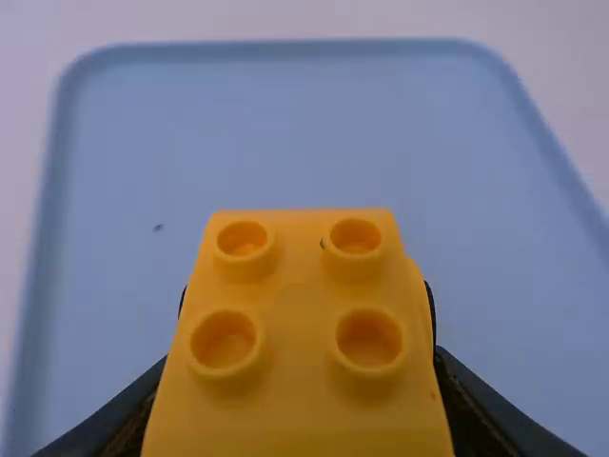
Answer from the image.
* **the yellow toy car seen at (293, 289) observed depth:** 72 millimetres
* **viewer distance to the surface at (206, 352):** 66 millimetres
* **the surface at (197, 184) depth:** 189 millimetres
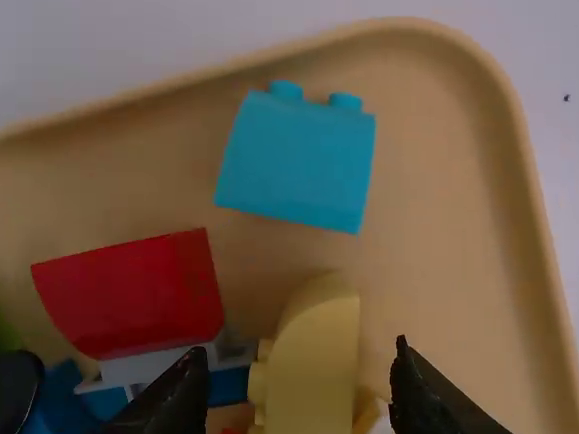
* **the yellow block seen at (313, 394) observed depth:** 88 millimetres
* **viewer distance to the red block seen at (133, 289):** 92 millimetres
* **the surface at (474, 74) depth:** 107 millimetres
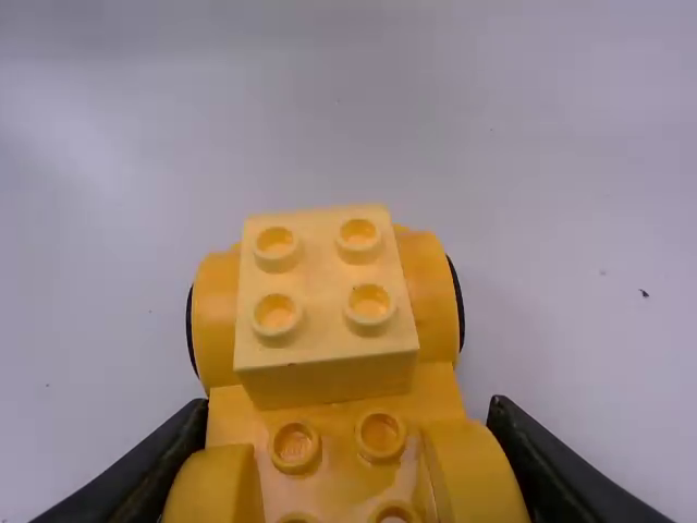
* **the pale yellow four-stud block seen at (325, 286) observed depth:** 78 millimetres
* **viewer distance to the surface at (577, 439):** 98 millimetres
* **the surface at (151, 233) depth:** 143 millimetres
